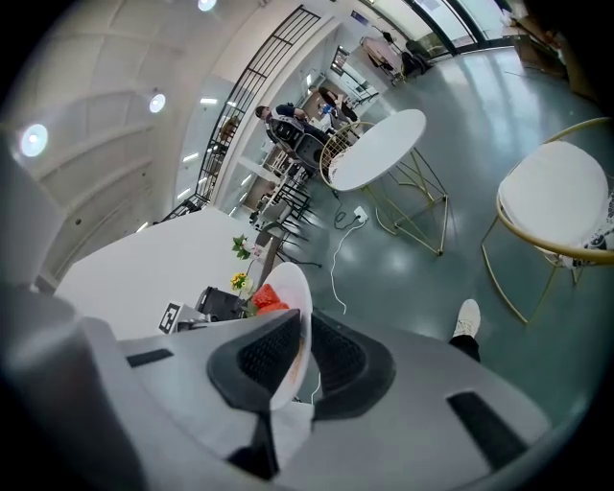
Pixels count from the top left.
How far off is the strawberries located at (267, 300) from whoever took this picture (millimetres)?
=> Maybe 148 mm.
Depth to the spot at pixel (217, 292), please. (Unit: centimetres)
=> About 185.6 cm.
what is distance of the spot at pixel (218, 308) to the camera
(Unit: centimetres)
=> Estimated at 171.2 cm.
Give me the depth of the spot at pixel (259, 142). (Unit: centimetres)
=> The depth is 410.8 cm.
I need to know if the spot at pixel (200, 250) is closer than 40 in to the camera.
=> No.
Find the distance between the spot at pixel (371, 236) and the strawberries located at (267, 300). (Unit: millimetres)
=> Roughly 1214 mm.
